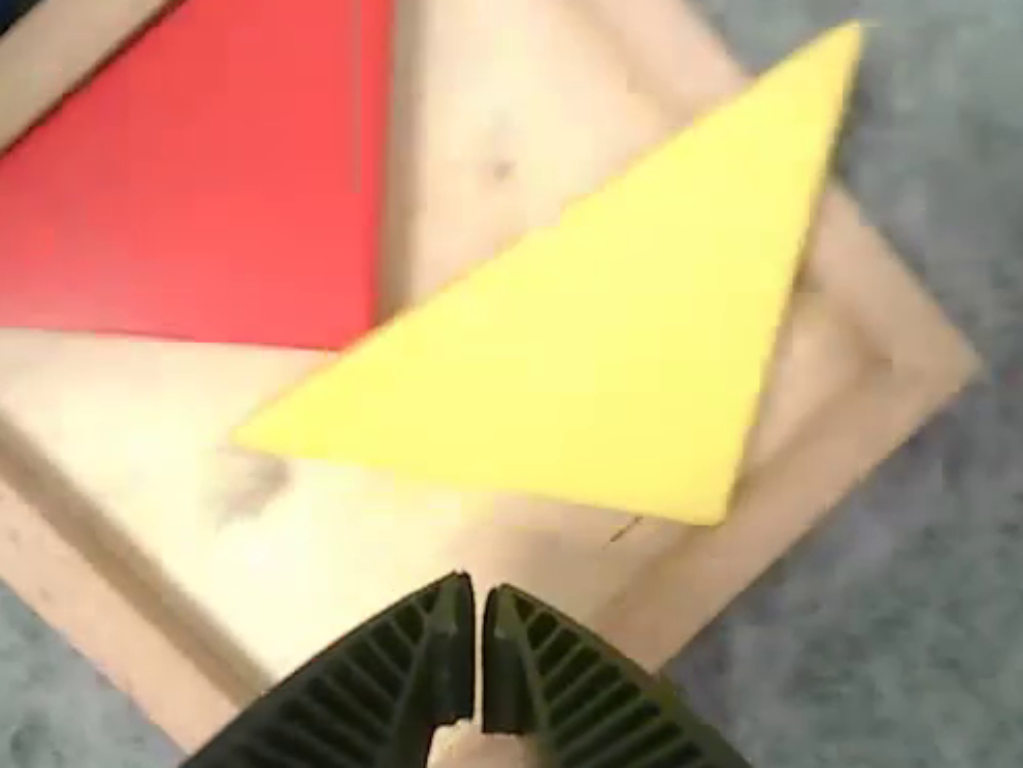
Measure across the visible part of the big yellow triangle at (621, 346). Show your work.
Actual size ≈ 5.1 cm
Endpoints: (544, 228), (727, 505)
Apparent size = sqrt((727 - 544)^2 + (505 - 228)^2) = 332 px
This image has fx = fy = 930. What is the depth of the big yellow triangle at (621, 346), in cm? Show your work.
Distance = focal length * actual size / apparent size = 930 * 5.1 / 332 = 14.3 cm
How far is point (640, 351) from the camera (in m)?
0.143
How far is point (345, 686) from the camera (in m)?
0.104
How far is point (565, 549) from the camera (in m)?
0.146
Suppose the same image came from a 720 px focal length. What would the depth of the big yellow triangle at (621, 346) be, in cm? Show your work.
Distance = focal length * actual size / apparent size = 720 * 5.1 / 332 = 11.1 cm
